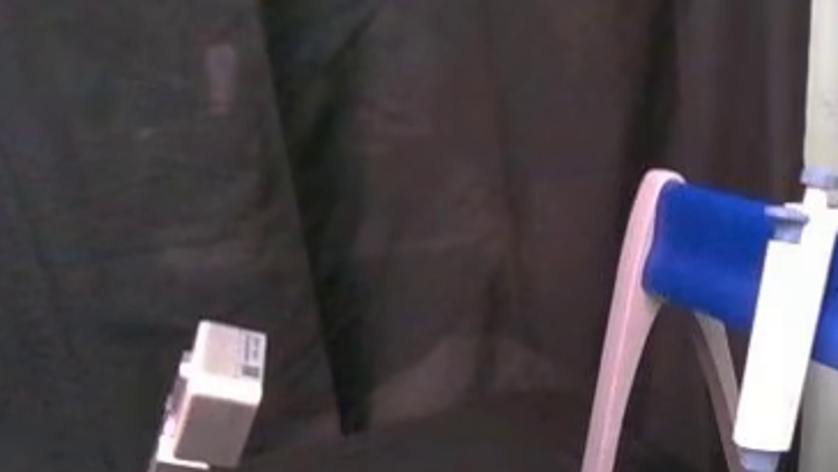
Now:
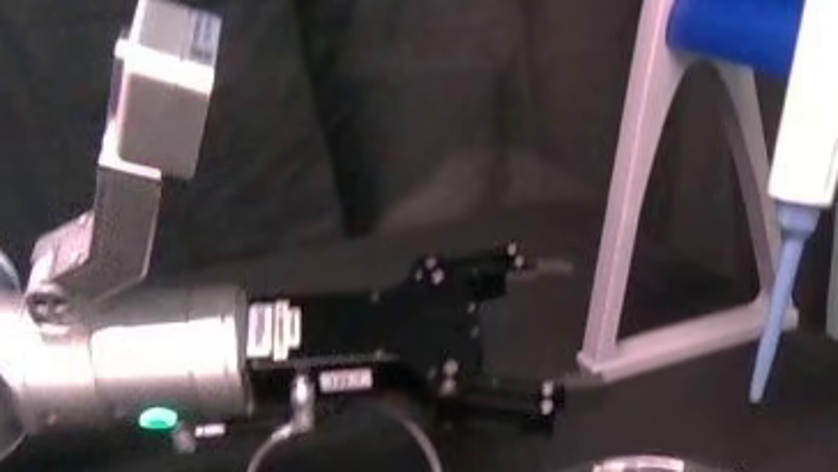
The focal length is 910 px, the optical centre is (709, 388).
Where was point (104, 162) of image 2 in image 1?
[161, 457]
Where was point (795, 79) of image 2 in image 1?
[755, 344]
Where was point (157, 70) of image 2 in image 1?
[216, 389]
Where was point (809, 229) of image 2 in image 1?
[771, 471]
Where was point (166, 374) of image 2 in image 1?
out of view
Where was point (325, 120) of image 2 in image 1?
[327, 328]
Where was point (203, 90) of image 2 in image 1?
[251, 401]
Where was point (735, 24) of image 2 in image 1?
[703, 282]
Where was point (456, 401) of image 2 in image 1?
out of view
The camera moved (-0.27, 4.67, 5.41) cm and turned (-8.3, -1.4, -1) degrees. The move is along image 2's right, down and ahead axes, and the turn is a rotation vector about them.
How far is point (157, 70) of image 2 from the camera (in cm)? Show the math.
Same point in image 1: (216, 389)
Lens distortion: small
With the camera's turn undone = (216, 389) rotated by (8.3, 1.4, 1) degrees = (240, 249)
Parallax in y = 249 − 70 = 179 px
Pixels from centre = 249 − 388 = -139 px
Depth = (focal length × move down − pixels from centre × move ahead) ÷ parallax = (910 × 4.67 − (-139) × 5.41) ÷ 179 = (4249.7 − (-751.99)) ÷ 179 = 5001.69 ÷ 179 = 27.9 cm
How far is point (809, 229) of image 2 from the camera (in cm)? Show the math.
Same point in image 1: (771, 471)
Lens distortion: small
With the camera's turn undone = (771, 471) rotated by (8.3, 1.4, 1) degrees = (793, 340)
Parallax in y = 340 − 229 = 111 px
Pixels from centre = 340 − 388 = -48 px
Depth = (focal length × move down − pixels from centre × move ahead) ÷ parallax = (910 × 4.67 − (-48) × 5.41) ÷ 111 = (4249.7 − (-259.68)) ÷ 111 = 4509.38 ÷ 111 = 40.6 cm
